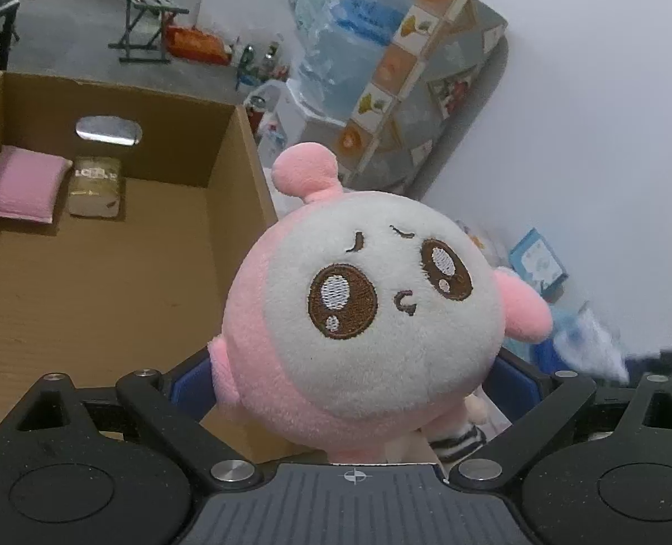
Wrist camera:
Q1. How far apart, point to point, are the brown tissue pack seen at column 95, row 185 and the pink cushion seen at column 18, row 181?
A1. roughly 8 centimeters

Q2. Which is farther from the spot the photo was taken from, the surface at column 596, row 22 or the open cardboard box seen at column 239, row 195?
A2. the surface at column 596, row 22

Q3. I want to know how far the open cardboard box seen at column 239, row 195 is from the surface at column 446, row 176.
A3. roughly 64 centimeters

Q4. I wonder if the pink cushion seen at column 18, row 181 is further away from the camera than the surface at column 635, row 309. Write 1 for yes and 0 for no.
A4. 0

